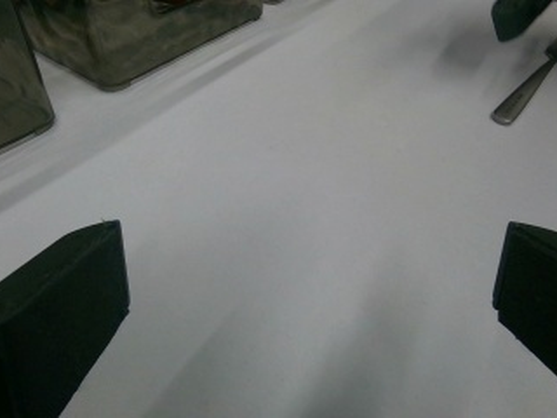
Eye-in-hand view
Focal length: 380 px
Input: What is the distance between the bare white table at (x=300, y=216) and the metal fork at (x=545, y=65), measured point to point? In inches, please.
Output: 10.4 inches.
Input: Can you tell me whether the bare white table at (x=300, y=216) or the metal fork at (x=545, y=65) is closer to the camera?
Output: The bare white table.
Input: quick q: the spot at pixel (x=54, y=143) under 16 inches from the cam?
Output: Yes.
Input: What's farther from the viewpoint: the spot at pixel (x=552, y=168) or the spot at pixel (x=418, y=218)?
Output: The spot at pixel (x=552, y=168).
